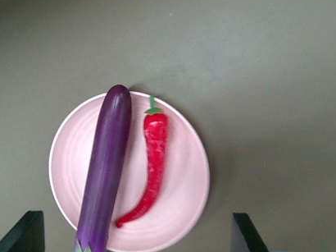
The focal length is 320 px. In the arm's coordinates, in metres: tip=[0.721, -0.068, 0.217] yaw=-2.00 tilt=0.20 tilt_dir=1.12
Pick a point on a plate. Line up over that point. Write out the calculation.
Plate: pixel (181, 144)
Spot straight below the gripper: (186, 137)
Gap right in the picture ≈ -0.007 m
Gap up in the picture ≈ -0.010 m
Picture right, in the arm's axes = (cos(yaw), sin(yaw)) = (cos(-2.00), sin(-2.00)) = (-0.416, -0.909)
Picture up, in the arm's axes = (-sin(yaw), cos(yaw)) = (0.909, -0.416)
Move = gap right × picture right + gap up × picture up = -0.007 × (-0.416, -0.909) + (-0.010) × (0.909, -0.416) = (-0.006, 0.011) m
Goal = tip + move = (0.721, -0.068) + (-0.006, 0.011) = (0.715, -0.057) m
Distance to move = √((-0.006)² + 0.011²) = 0.013 m
Lined up before the move (within 0.02 m)? 0.013 < 0.02, so yes
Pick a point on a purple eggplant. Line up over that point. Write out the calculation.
Purple eggplant: pixel (104, 172)
Spot straight below the gripper: (186, 137)
Gap right in the picture ≈ -0.085 m
Gap up in the picture ≈ -0.032 m
Picture right, in the arm's axes = (cos(yaw), sin(yaw)) = (cos(-2.00), sin(-2.00)) = (-0.416, -0.909)
Picture up, in the arm's axes = (-sin(yaw), cos(yaw)) = (0.909, -0.416)
Move = gap right × picture right + gap up × picture up = -0.085 × (-0.416, -0.909) + (-0.032) × (0.909, -0.416) = (0.006, 0.091) m
Goal = tip + move = (0.721, -0.068) + (0.006, 0.091) = (0.727, 0.023) m
Distance to move = √(0.006² + 0.091²) = 0.091 m
Lined up before the move (within 0.02 m)? 0.091 ≥ 0.02, so no
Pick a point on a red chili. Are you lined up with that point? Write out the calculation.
Red chili: pixel (152, 169)
Spot straight below the gripper: (186, 137)
Gap right in the picture ≈ -0.037 m
Gap up in the picture ≈ -0.035 m
Picture right, in the arm's axes = (cos(yaw), sin(yaw)) = (cos(-2.00), sin(-2.00)) = (-0.416, -0.909)
Picture up, in the arm's axes = (-sin(yaw), cos(yaw)) = (0.909, -0.416)
Move = gap right × picture right + gap up × picture up = -0.037 × (-0.416, -0.909) + (-0.035) × (0.909, -0.416) = (-0.016, 0.048) m
Goal = tip + move = (0.721, -0.068) + (-0.016, 0.048) = (0.705, -0.020) m
Distance to move = √((-0.016)² + 0.048²) = 0.051 m
Lined up (within 0.02 m)? 0.051 ≥ 0.02, so no
